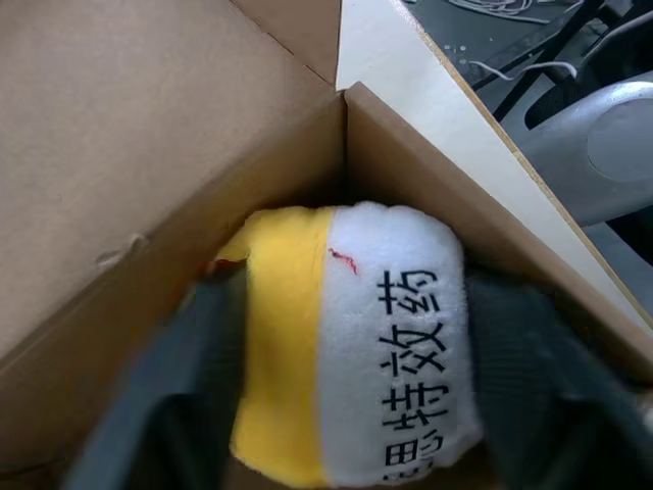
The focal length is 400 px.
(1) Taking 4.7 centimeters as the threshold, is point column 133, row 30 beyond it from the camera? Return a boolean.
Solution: True
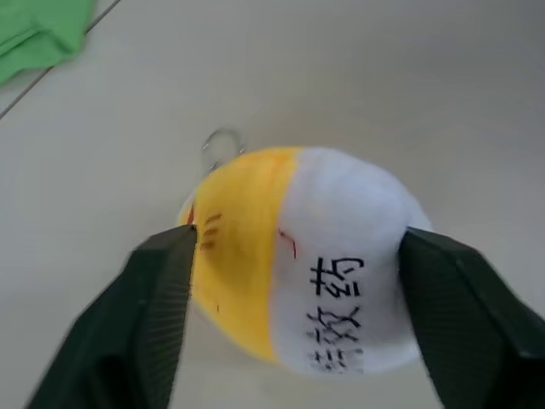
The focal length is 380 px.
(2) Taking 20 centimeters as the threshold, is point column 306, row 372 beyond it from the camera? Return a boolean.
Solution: False
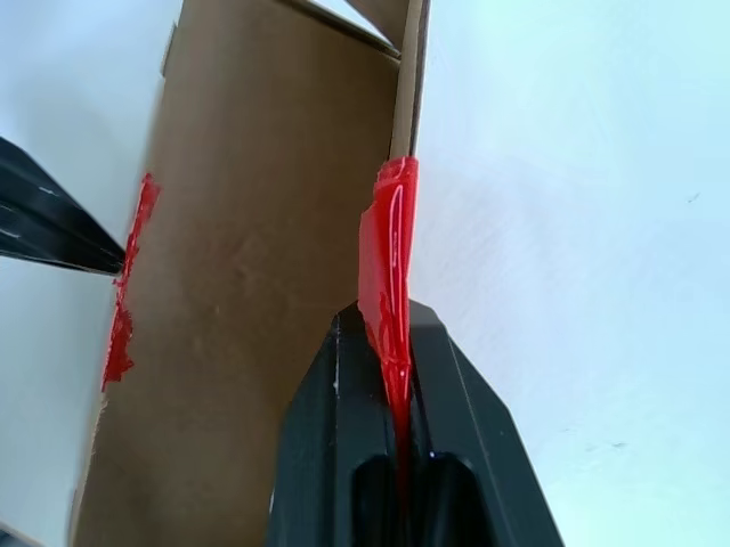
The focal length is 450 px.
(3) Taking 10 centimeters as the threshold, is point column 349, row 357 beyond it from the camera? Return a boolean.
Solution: False
